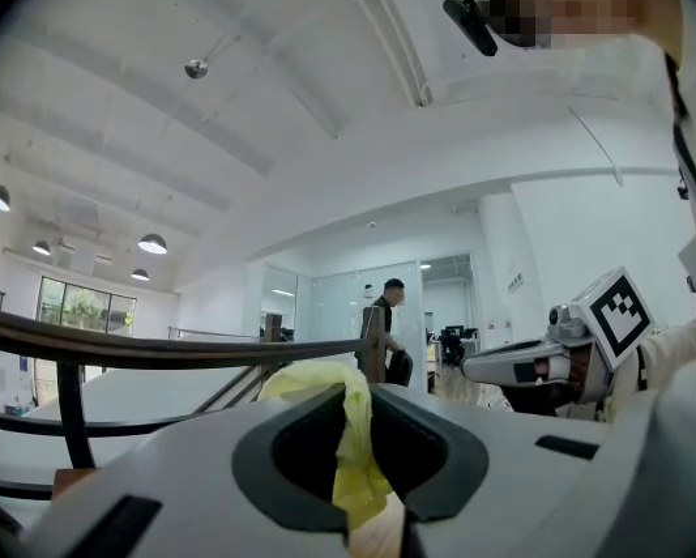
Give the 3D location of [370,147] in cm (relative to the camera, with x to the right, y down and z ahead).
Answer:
(23.6, -153.6, 204.6)

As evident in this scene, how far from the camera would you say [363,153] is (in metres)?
2.069

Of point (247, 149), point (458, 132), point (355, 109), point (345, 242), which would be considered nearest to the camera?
point (458, 132)

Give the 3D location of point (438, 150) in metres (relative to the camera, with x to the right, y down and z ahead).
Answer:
(0.833, -1.230, 1.580)

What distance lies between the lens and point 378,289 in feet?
12.569

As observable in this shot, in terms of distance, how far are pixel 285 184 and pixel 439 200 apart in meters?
2.210

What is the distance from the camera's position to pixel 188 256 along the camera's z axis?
4.837m

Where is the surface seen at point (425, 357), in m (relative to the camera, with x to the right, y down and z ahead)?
(1.324, 1.364, 3.112)

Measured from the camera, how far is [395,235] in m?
3.820

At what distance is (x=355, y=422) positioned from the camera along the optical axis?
0.091 m

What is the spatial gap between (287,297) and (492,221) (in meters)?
4.153

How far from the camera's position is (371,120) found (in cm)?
214.2

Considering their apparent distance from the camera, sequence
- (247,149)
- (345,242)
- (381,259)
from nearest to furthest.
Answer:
(247,149), (381,259), (345,242)

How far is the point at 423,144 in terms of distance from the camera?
1680 millimetres

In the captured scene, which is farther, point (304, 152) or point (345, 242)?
point (345, 242)

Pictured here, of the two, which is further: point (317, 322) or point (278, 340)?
point (317, 322)

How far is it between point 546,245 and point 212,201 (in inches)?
202.63

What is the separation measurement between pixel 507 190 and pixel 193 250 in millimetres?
6454

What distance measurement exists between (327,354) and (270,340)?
159.3 centimetres

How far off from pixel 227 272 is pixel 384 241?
317.0 cm

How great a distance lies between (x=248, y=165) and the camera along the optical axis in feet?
9.448

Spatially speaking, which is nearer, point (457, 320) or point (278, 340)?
point (278, 340)

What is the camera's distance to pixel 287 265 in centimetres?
420.0
